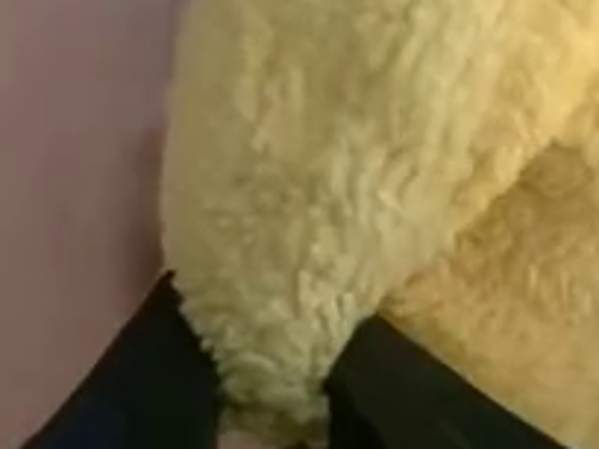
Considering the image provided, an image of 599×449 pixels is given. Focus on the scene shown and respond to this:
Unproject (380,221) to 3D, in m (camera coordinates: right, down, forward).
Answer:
(0.007, 0.000, 0.090)

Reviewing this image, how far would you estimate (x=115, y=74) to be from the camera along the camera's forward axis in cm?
12.0

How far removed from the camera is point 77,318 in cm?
11.8

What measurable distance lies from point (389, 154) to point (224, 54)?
0.060 ft

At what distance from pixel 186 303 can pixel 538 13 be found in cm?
4.6

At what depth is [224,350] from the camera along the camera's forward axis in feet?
0.274

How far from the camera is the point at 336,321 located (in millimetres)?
87

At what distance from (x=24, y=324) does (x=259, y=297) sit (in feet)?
0.145

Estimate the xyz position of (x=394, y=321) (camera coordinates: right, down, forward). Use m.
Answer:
(0.010, 0.010, 0.107)

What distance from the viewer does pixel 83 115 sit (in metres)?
0.120

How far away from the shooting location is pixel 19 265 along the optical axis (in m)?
0.119

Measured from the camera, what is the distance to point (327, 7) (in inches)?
3.54

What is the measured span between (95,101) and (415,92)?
0.047m

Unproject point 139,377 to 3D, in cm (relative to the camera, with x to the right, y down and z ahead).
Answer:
(-1.3, 1.2, 7.7)

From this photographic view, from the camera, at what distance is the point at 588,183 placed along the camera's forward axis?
0.108 meters

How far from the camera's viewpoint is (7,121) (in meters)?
0.119

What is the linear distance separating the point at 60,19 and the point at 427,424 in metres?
0.075

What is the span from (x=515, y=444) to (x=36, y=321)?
0.224 ft
